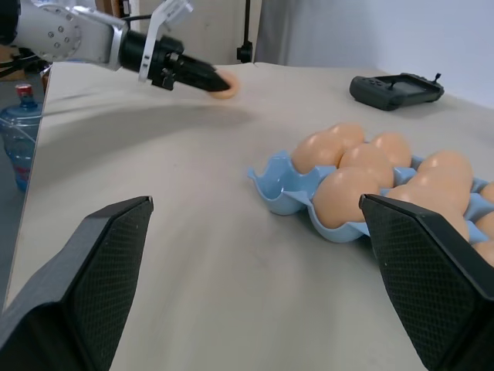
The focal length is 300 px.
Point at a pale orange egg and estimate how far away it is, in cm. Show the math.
Pixel: (321, 150)
Edge pixels: (291, 158), (342, 145)
Size in pixels = sqrt((342 - 291)**2 + (158 - 145)**2) = 53 px
Real size ~ 4.5 cm
Depth = focal length * real size / size in pixels = 300 * 4.5 / 53 = 25.5 cm
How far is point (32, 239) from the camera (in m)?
0.205
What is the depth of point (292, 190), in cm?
24.0
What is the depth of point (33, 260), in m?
0.190
